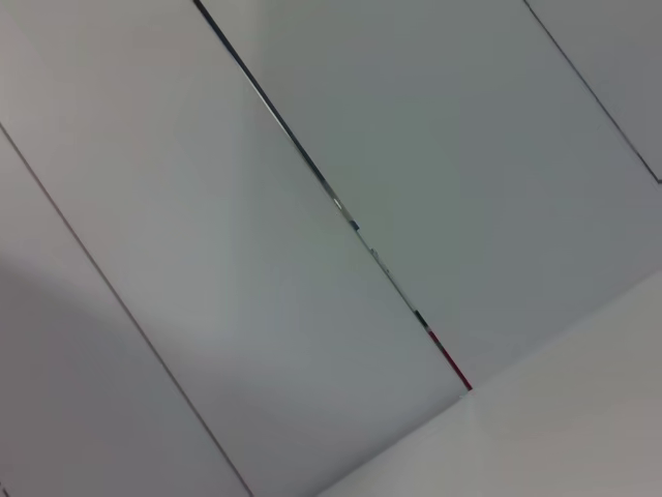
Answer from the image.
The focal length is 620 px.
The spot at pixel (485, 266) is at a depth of 71 cm.
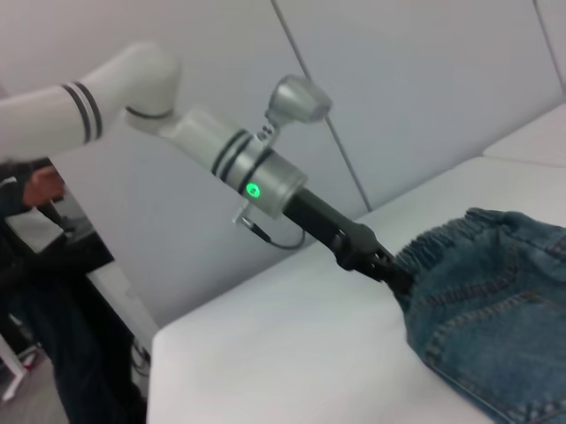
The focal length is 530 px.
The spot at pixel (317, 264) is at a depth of 80 cm.
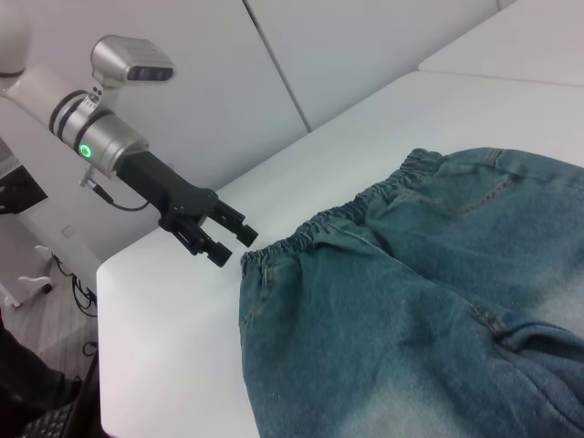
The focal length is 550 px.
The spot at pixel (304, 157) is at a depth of 83 cm.
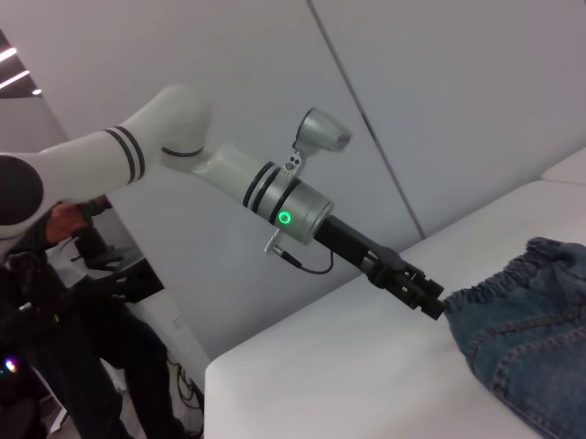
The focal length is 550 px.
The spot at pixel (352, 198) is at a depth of 86 cm.
